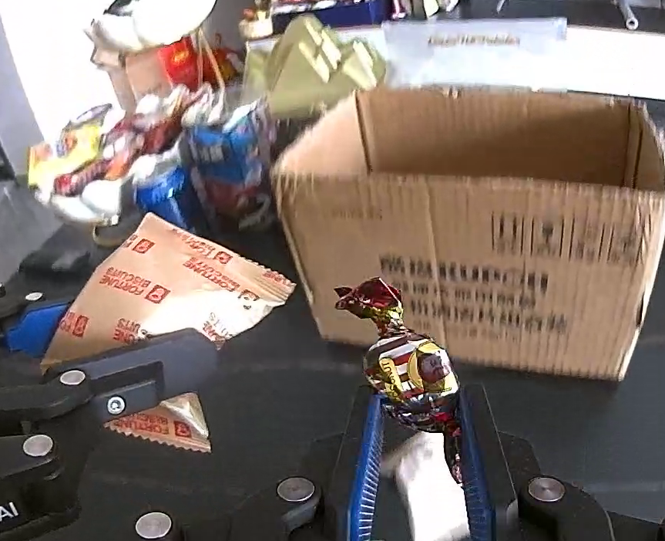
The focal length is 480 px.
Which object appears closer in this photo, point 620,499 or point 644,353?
point 620,499

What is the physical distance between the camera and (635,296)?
8.96 inches

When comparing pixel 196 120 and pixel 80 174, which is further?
pixel 80 174

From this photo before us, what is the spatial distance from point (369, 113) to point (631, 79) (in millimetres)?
1138

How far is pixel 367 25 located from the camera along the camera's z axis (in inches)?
53.15

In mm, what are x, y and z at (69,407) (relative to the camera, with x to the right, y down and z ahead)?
(-62, 31, 95)

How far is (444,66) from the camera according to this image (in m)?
0.475

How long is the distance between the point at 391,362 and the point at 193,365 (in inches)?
2.38

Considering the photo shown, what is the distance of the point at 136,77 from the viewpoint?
211.6 centimetres

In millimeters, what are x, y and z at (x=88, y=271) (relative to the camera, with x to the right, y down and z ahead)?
(-323, 1, 566)

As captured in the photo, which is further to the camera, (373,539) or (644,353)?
(644,353)

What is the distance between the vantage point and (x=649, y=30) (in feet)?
3.190

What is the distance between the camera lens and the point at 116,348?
0.123 meters

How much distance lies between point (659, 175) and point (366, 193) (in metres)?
0.168

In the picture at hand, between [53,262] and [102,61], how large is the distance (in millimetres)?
1943

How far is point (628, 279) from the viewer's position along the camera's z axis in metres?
0.223

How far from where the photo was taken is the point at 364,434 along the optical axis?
0.096 metres

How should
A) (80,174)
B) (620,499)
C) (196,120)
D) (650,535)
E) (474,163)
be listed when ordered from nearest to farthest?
1. (650,535)
2. (620,499)
3. (474,163)
4. (196,120)
5. (80,174)

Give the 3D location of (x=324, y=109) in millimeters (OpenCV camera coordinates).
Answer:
(-13, -182, 522)

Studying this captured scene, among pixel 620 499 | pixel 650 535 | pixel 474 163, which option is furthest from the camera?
pixel 474 163

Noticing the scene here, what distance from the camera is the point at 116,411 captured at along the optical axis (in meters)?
0.112

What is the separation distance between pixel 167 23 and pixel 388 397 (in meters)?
0.563

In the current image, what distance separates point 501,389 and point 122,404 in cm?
26.5
